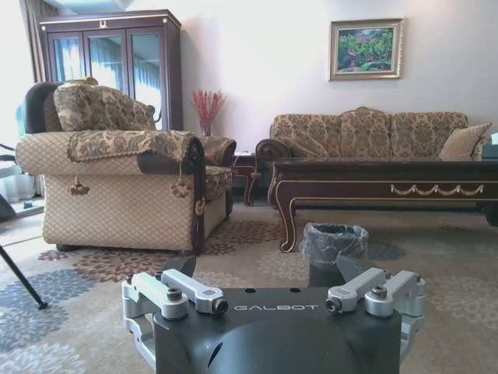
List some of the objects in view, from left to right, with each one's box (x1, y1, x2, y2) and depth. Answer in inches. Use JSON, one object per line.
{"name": "beige patterned sofa", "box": [16, 83, 236, 254], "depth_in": 64.2}
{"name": "curtain", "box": [19, 0, 58, 82], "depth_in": 138.1}
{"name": "dark wooden cabinet", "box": [40, 10, 183, 130], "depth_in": 135.4}
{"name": "beige cushion", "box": [54, 83, 155, 131], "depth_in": 63.0}
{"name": "beige cushion", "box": [205, 166, 232, 201], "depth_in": 74.2}
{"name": "wooden side table", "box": [232, 153, 261, 206], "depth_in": 117.6}
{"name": "beige patterned sofa", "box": [256, 107, 470, 162], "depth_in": 129.9}
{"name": "dark wooden coffee table", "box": [272, 158, 498, 252], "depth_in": 65.2}
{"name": "trash can", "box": [300, 223, 369, 287], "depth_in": 44.9}
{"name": "framed painting", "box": [329, 19, 404, 80], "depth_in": 135.8}
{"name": "beige cushion", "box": [440, 123, 491, 159], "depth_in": 112.7}

